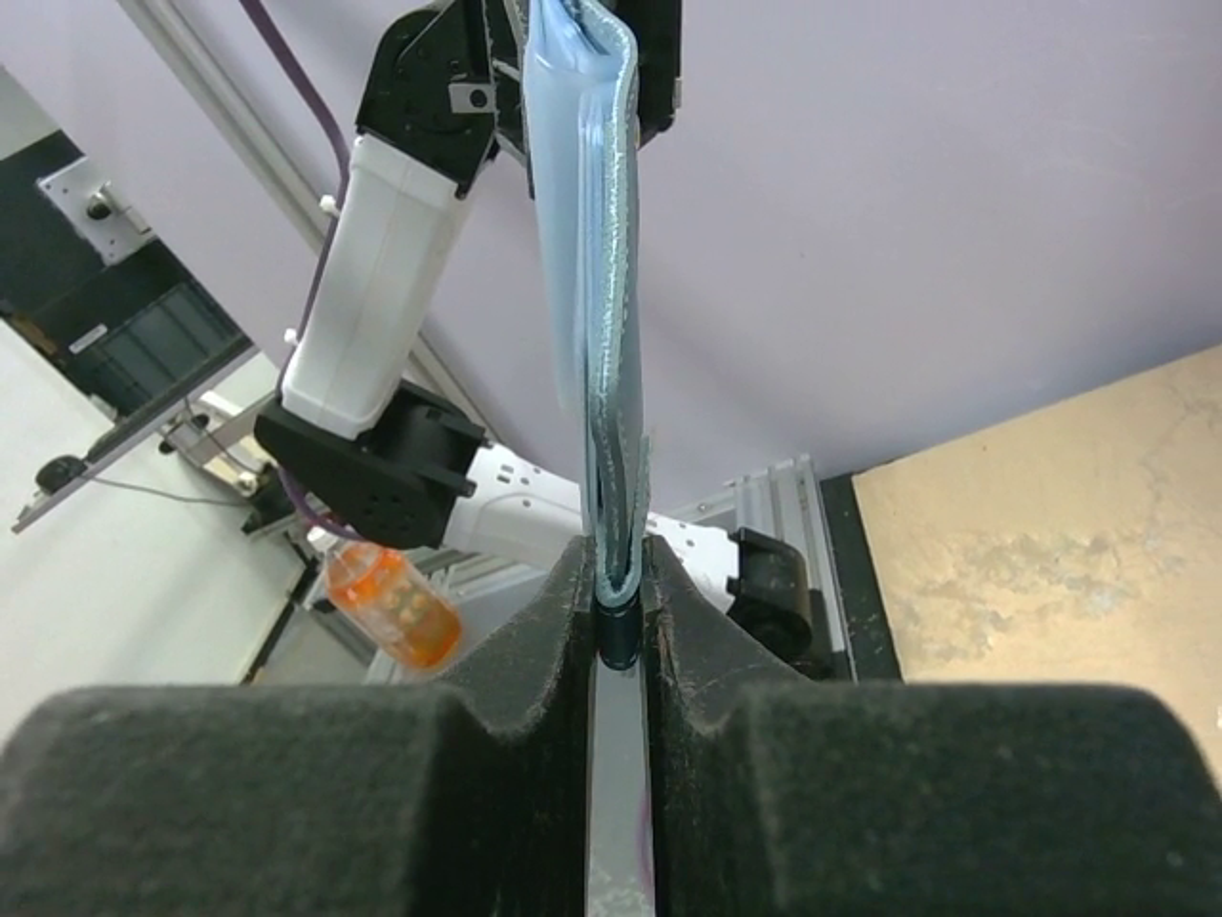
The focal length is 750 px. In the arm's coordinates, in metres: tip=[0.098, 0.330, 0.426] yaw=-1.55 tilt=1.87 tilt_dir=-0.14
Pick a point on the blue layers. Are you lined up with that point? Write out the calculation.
Blue layers: at (583, 230)
Where the gripper would land if it went straight down: below the image
Offset right in the image ≈ 0.024 m
Offset up in the image ≈ 0.011 m
Image right, in the arm's axes = (cos(yaw), sin(yaw)) = (cos(-1.55), sin(-1.55)) = (0.021, -1.000)
Image up, in the arm's axes = (-sin(yaw), cos(yaw)) = (1.000, 0.021)
Move = offset right × image right + offset up × image up = 0.024 × (0.021, -1.000) + 0.011 × (1.000, 0.021) = (0.012, -0.024) m
Target = tip + move = (0.098, 0.330) + (0.012, -0.024) = (0.110, 0.306) m
Length of the move = √(0.012² + (-0.024)²) = 0.027 m
Lined up (within 0.02 m)? 0.027 ≥ 0.02, so no
